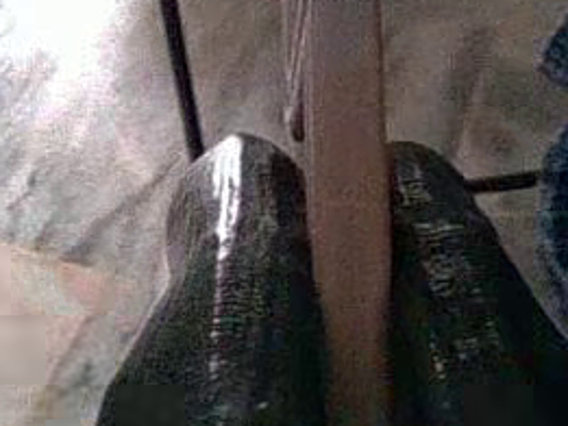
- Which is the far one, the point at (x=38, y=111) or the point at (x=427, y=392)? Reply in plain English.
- The point at (x=38, y=111) is further.
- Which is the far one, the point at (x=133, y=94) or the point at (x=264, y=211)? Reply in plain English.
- The point at (x=133, y=94) is further.
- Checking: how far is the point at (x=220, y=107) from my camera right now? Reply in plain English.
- It's roughly 0.959 m from the lens.
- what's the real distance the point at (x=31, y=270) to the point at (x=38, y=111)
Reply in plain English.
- Estimated: 0.216 m.
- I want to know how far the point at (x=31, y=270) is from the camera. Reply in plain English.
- Approximately 0.858 m.
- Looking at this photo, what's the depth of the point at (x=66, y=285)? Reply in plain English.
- About 0.842 m from the camera.
